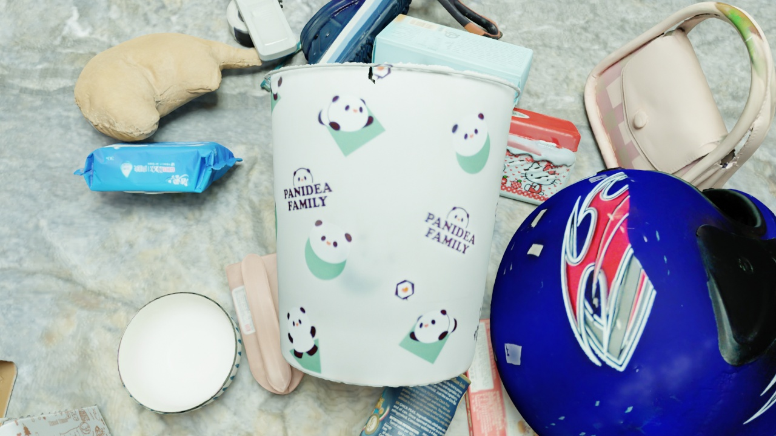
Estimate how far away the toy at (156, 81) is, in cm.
65.5
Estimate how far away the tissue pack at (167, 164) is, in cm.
61.2
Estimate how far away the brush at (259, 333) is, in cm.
57.8
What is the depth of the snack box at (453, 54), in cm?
64.5
